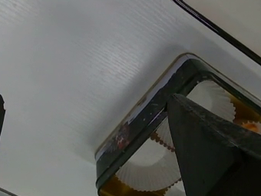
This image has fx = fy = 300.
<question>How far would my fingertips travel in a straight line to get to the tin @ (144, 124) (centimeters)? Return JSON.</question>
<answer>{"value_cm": 15.4}</answer>
